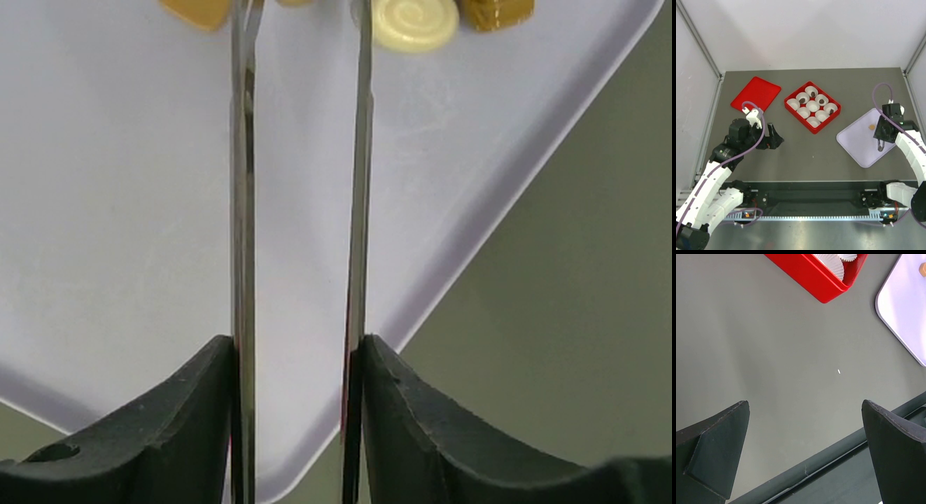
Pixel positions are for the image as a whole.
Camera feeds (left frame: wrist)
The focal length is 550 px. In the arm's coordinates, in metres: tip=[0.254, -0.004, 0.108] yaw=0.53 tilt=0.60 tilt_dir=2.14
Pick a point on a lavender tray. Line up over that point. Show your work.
Lavender tray: pixel (73, 210)
Spot straight below the gripper: (304, 259)
Gap right in the picture ≈ -0.097 m
Gap up in the picture ≈ 0.020 m
Picture right, in the arm's axes = (cos(yaw), sin(yaw)) = (cos(0.53), sin(0.53)) = (0.863, 0.506)
Picture up, in the arm's axes = (-sin(yaw), cos(yaw)) = (-0.506, 0.863)
Move = gap right * picture right + gap up * picture up = -0.097 * (0.863, 0.506) + 0.020 * (-0.506, 0.863) = (-0.094, -0.032) m
Target = tip + move = (0.254, -0.004) + (-0.094, -0.032) = (0.160, -0.036) m
Distance to move = sqrt((-0.094)^2 + (-0.032)^2) = 0.099 m
Lined up to begin with (within 0.02 m)? 0.099 >= 0.02, so no
